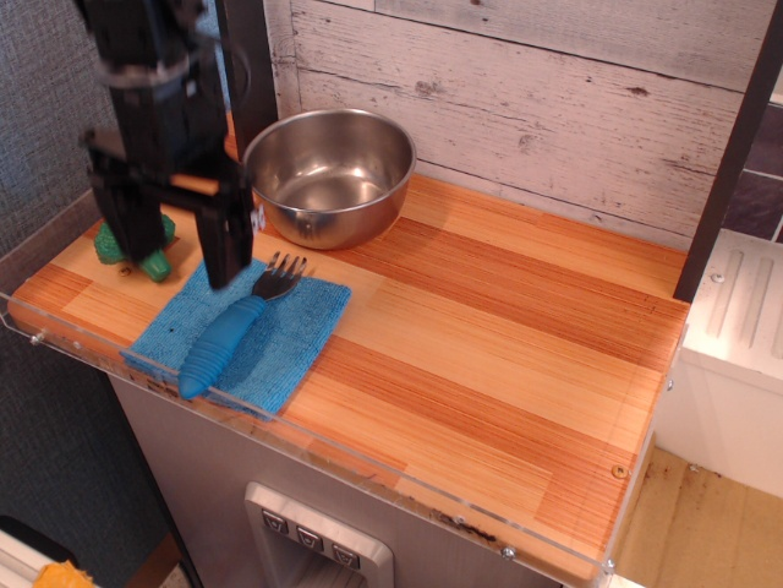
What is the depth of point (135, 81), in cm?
30.8
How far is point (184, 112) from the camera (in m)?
0.335
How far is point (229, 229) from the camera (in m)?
0.347
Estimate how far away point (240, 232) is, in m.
0.356
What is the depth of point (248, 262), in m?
0.384
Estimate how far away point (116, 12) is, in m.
0.299
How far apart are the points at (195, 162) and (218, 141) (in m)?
0.021
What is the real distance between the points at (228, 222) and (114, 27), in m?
0.094
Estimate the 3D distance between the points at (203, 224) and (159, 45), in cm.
8.1
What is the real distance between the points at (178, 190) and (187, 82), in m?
0.053
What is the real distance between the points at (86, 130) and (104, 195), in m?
0.033
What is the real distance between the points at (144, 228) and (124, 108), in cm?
8.1
